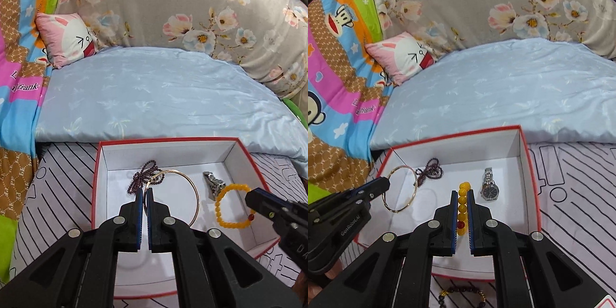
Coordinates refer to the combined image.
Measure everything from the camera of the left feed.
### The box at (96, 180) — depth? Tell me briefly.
Around 14.9 centimetres.

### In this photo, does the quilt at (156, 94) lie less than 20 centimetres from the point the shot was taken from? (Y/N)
N

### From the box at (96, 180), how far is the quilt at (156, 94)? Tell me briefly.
27.2 centimetres or so.

